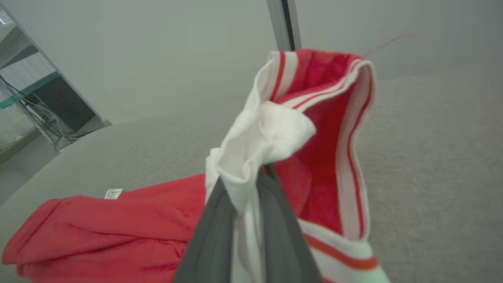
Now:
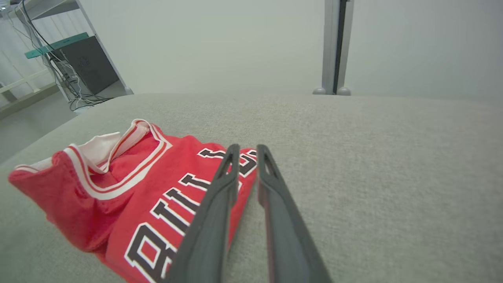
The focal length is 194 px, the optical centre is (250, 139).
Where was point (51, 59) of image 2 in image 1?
[26, 104]
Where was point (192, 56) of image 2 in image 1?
[158, 79]
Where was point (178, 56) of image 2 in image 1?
[145, 81]
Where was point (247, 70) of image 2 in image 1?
[213, 82]
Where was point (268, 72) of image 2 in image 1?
[233, 80]
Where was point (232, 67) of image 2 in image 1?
[198, 82]
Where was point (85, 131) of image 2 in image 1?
[56, 176]
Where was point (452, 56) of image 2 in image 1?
[399, 34]
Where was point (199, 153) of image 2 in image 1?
moved
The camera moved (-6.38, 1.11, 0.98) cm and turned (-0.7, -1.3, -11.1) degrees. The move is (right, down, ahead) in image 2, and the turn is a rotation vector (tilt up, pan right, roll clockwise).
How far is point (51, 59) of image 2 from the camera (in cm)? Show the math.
Match in image 1: (26, 104)
Lens distortion: too large to triangulate
Estimated depth ≈ 125.2 cm
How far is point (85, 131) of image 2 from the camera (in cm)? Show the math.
Match in image 1: (56, 176)
Lens distortion: too large to triangulate
Estimated depth ≈ 38.3 cm
